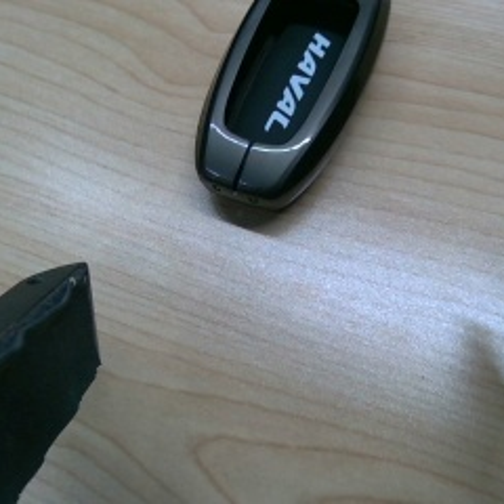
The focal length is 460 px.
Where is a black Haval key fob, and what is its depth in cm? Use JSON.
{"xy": [297, 68], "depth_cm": 13.3}
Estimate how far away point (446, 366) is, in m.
0.110
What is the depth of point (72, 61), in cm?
15.5
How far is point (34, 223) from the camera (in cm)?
13.3
